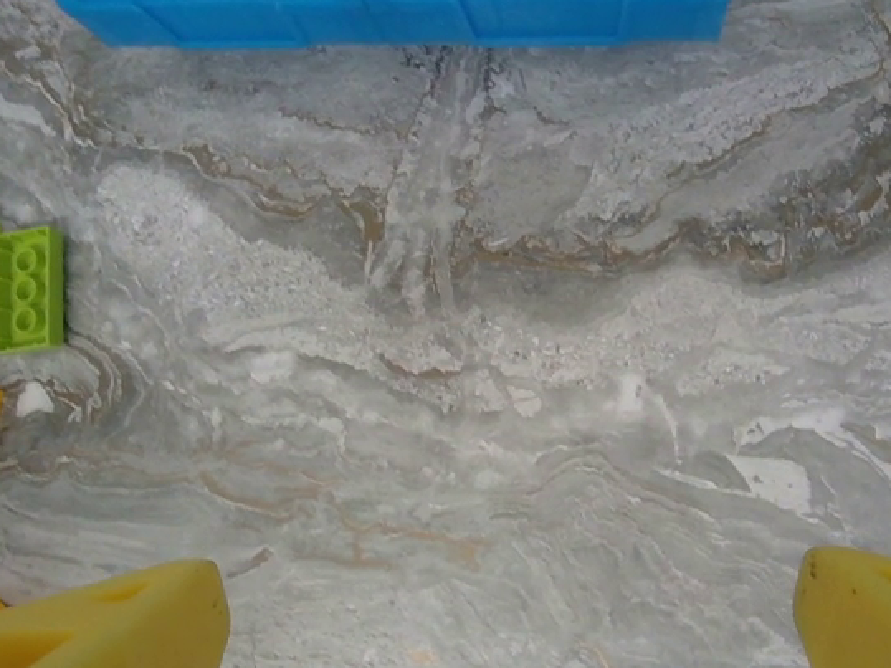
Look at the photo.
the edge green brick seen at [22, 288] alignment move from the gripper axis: left 25.1 cm and down 4.6 cm
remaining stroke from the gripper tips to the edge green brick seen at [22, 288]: 24.4 cm
